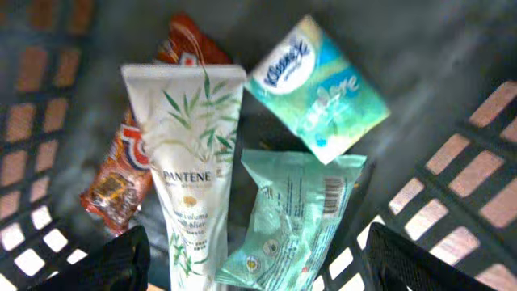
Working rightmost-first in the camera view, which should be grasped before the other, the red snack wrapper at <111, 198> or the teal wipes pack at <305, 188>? the teal wipes pack
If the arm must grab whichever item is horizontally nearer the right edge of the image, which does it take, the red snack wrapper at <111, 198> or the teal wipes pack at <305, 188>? the teal wipes pack
